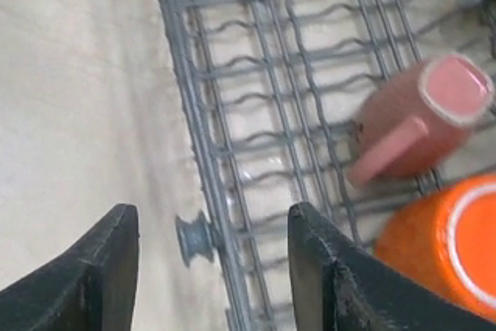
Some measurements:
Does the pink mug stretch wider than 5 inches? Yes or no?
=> no
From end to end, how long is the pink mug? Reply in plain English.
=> I make the pink mug about 3.8 inches.
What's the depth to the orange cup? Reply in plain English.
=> Maybe 13.0 inches.
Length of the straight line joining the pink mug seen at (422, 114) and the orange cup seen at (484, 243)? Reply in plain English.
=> 3.1 inches
